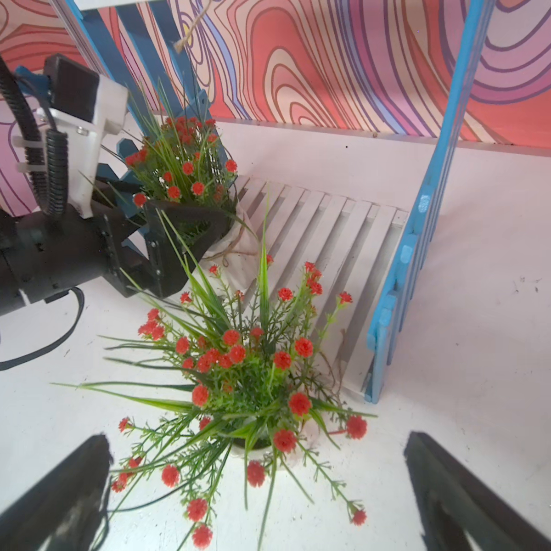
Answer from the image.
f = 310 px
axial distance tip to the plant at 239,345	8 centimeters
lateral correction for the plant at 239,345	Left
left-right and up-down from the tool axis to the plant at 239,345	Left: 1 centimeter and down: 2 centimeters
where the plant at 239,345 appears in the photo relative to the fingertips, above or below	Above
